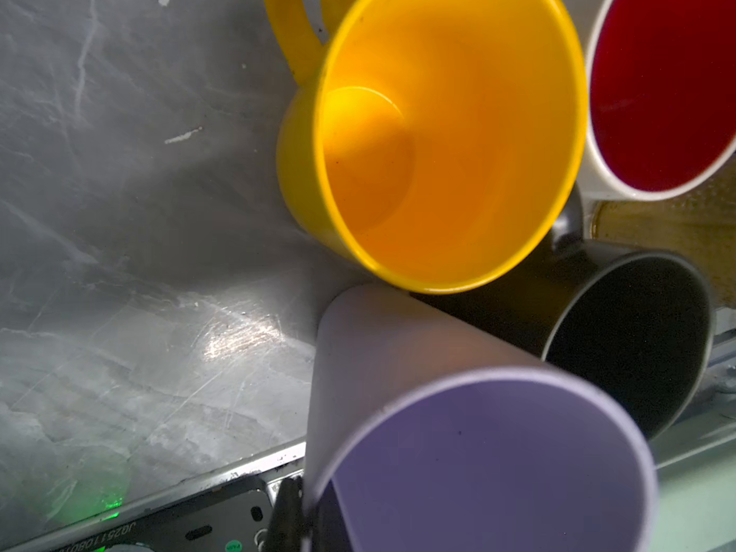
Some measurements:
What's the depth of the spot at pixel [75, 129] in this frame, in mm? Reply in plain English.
From the viewpoint of this photo, the spot at pixel [75, 129] is 142 mm away.
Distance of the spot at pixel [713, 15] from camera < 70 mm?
No
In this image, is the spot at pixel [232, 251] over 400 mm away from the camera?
No
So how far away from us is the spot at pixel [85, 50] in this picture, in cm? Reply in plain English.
Measured from the camera, the spot at pixel [85, 50] is 13.9 cm away.
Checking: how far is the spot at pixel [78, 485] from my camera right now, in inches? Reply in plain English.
Looking through the camera, the spot at pixel [78, 485] is about 6.7 in away.
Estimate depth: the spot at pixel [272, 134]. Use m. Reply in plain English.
In this image, the depth of the spot at pixel [272, 134] is roughly 0.174 m.
